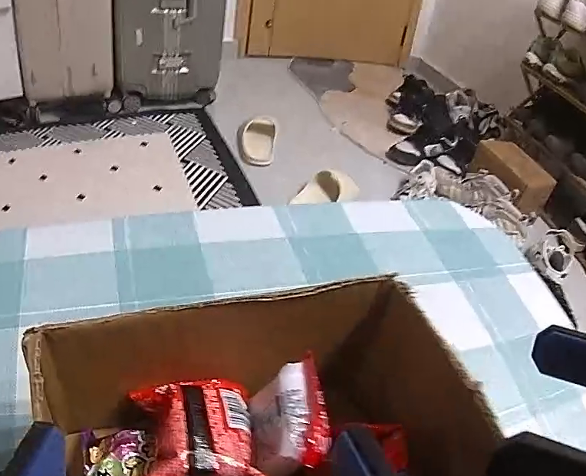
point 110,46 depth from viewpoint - 1.36 metres.
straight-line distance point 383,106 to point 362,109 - 0.14 metres.
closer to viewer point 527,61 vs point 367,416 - Point 367,416.
